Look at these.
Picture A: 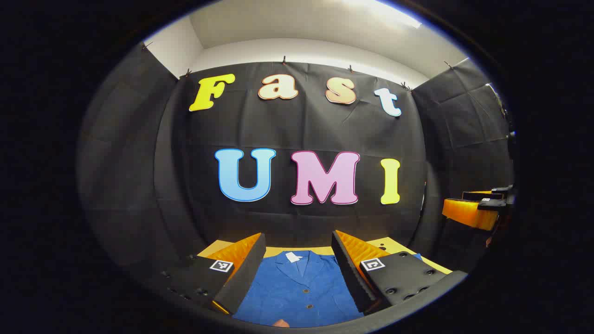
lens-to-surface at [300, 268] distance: 536 millimeters.
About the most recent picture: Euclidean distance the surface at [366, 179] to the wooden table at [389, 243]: 505 millimeters.
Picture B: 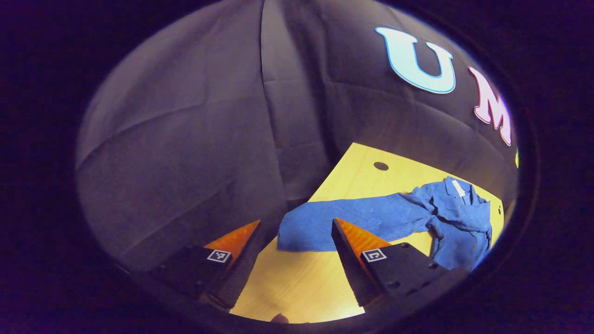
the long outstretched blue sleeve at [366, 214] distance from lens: 280 millimeters.
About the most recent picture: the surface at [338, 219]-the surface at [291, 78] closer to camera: The surface at [338, 219].
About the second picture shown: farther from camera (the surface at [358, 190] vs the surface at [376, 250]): The surface at [358, 190].
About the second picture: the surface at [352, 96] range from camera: 464 millimeters.
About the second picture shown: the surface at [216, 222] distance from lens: 474 millimeters.
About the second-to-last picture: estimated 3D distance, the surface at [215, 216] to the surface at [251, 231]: 246 millimeters.
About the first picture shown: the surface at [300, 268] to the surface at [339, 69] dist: 1388 millimeters.
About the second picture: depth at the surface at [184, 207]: 385 millimeters.
